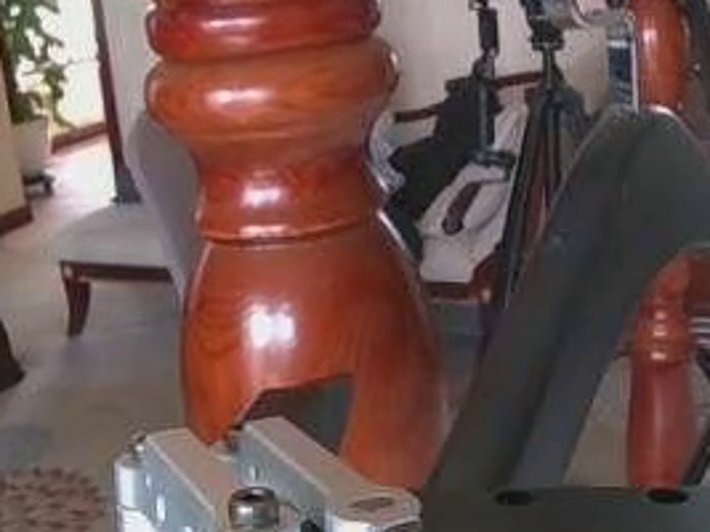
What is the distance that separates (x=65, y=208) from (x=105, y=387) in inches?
88.41

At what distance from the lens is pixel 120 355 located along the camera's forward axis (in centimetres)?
360.8

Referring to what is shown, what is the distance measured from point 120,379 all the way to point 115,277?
16.32 inches

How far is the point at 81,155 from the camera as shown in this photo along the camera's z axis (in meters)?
5.809

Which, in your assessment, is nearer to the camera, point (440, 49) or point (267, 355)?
point (267, 355)

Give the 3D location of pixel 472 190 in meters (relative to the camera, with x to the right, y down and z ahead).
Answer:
(0.350, -0.227, 3.097)

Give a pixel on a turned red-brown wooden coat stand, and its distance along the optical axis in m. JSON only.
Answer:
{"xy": [256, 38], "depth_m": 0.284}

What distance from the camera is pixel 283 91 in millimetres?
287

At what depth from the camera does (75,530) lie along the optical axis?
263.7 cm

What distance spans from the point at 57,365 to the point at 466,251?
140.5 cm

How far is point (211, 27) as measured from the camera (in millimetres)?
285

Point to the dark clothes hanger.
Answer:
(602, 277)

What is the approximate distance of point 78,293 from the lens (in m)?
3.802

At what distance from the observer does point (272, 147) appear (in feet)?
0.967

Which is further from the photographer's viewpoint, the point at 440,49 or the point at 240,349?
the point at 440,49

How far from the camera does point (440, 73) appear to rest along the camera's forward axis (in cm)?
375.2

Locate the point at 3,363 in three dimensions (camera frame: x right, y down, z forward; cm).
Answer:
(-106.8, 28.8, 347.4)

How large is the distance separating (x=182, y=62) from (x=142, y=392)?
3.105m
